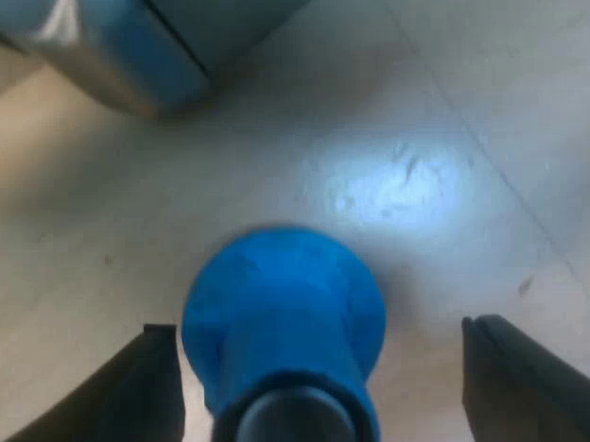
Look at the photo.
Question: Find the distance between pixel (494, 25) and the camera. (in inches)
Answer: 5.7 inches.

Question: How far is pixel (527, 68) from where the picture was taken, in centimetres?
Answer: 14.6 centimetres.

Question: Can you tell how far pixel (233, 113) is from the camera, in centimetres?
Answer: 14.4 centimetres.

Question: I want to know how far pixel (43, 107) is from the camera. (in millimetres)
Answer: 141 millimetres.

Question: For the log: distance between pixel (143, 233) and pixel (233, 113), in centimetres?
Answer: 3.8 centimetres.

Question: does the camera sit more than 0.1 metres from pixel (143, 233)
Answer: Yes.

